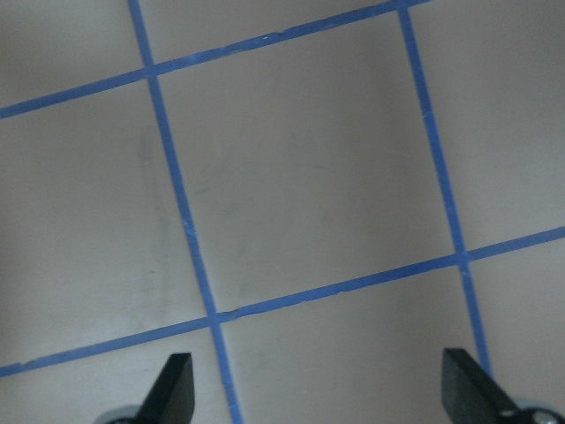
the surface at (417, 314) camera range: 0.38 metres.
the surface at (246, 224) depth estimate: 0.38 metres.
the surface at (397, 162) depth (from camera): 0.38 metres.
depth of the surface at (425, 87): 0.38 metres.
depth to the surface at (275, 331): 0.39 metres.
